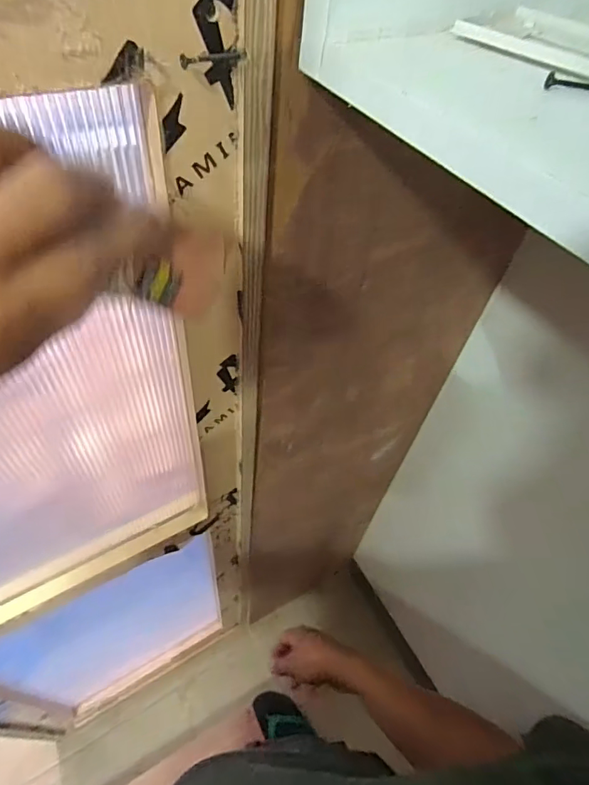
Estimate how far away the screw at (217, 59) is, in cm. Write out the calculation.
Edge pixels: (179, 60), (246, 56)
Real size ≈ 3.7 cm
Size in the image = sqrt((246 - 179)^2 + (60 - 56)^2) = 67 px
Focal length ≈ 470 px
Distance from the camera = focal length * real size / size in the image = 470 * 3.7 / 67 = 26.0 cm
